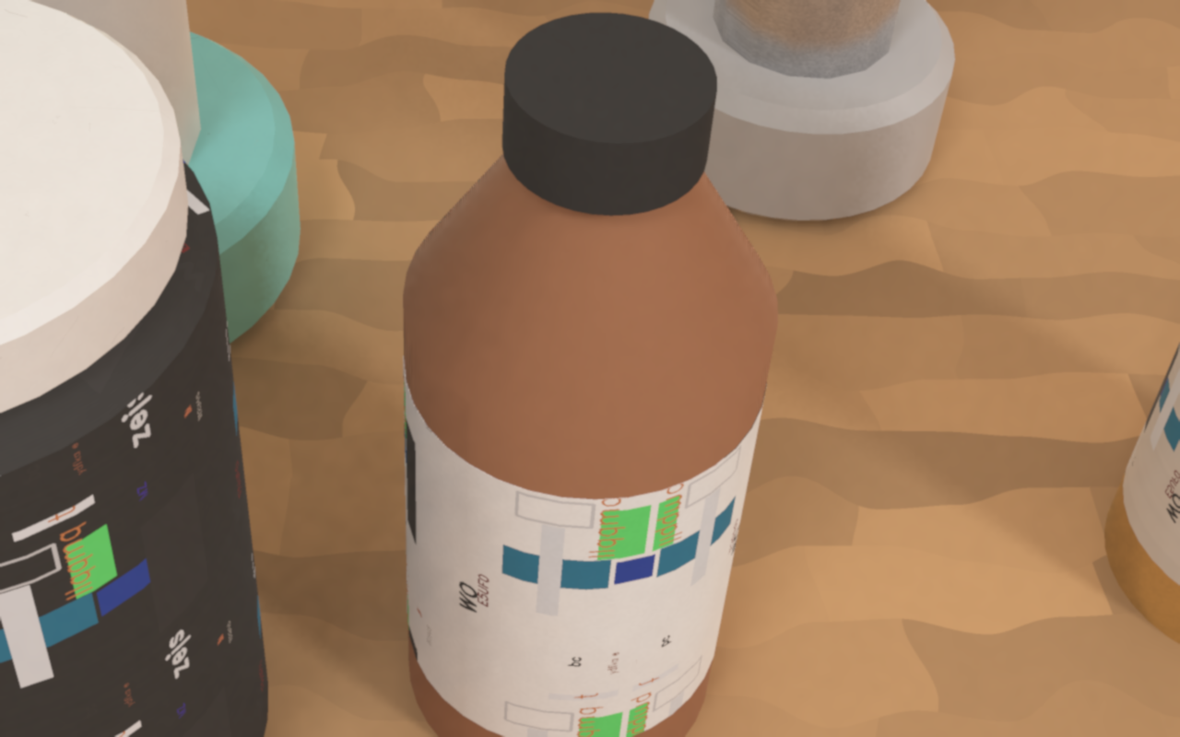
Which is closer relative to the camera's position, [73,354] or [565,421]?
[73,354]

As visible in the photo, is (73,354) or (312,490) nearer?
(73,354)

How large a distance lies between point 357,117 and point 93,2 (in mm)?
124

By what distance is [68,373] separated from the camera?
23.1 centimetres

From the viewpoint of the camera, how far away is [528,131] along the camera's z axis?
0.823 ft

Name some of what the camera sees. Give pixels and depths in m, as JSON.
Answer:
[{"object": "bottle", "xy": [582, 400], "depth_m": 0.266}]

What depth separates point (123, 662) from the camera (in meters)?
0.27

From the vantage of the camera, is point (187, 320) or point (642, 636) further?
point (642, 636)

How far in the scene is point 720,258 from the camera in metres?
0.27

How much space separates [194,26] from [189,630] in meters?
0.26

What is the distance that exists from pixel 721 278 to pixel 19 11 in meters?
0.11

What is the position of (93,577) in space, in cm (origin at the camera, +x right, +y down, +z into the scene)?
(-6.9, 2.9, 25.3)

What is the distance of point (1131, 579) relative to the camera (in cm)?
37.5

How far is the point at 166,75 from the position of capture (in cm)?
37.9

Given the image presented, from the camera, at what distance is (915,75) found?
1.444ft

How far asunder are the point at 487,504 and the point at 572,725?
0.06 metres

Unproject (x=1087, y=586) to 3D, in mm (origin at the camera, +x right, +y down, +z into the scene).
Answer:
(104, 45, 380)

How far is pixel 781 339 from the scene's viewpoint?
42.5cm
